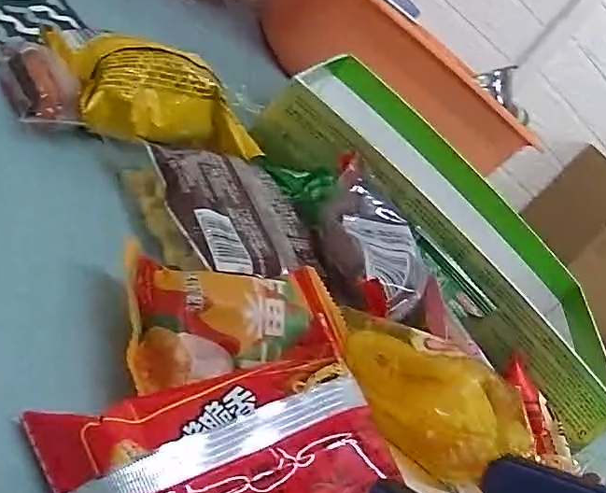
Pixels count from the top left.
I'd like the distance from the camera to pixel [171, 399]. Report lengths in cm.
17.7 cm.
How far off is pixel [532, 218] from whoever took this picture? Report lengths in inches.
42.4 in.
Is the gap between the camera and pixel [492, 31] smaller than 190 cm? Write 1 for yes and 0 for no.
1
